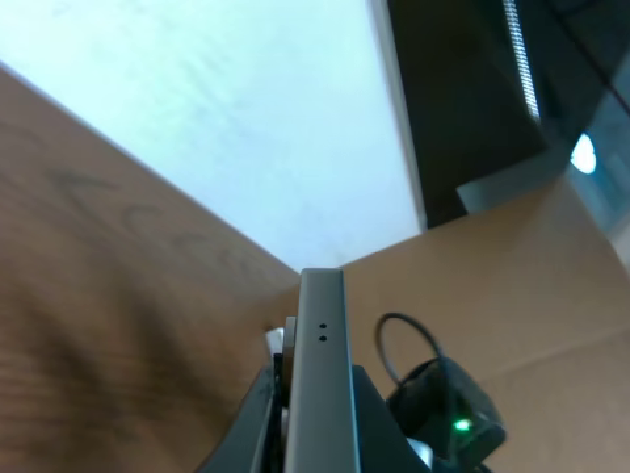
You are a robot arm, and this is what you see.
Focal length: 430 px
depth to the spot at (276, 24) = 18.7 in
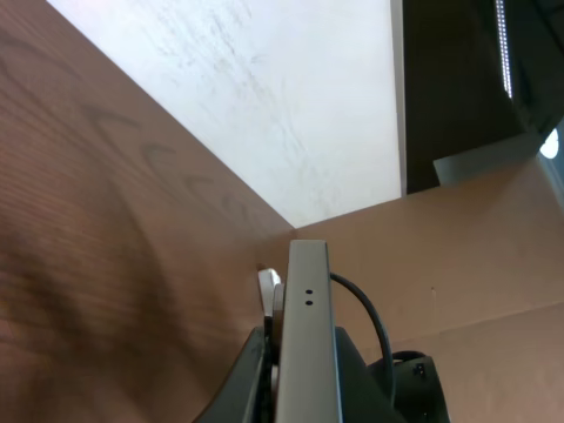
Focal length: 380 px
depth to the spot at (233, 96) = 24.1 in
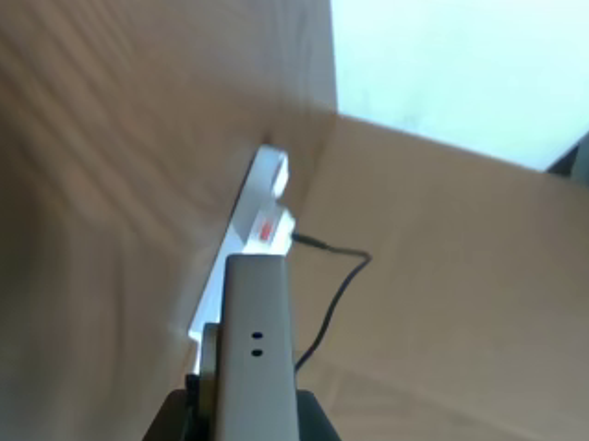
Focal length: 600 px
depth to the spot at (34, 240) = 10.9 in
